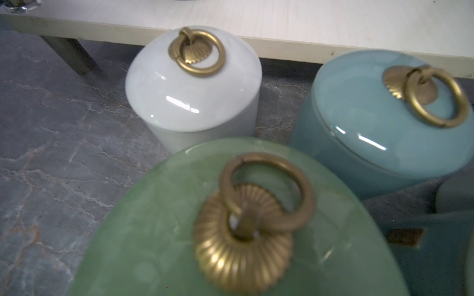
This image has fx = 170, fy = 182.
* **the shelved glossy pale-blue ceramic canister located at column 384, row 123 lateral side relative to the gripper:** right
* **the white canister located at column 193, row 81 relative offset (hand frame) (metres; count right and down and forward as positive):** (-0.02, -0.08, +0.02)
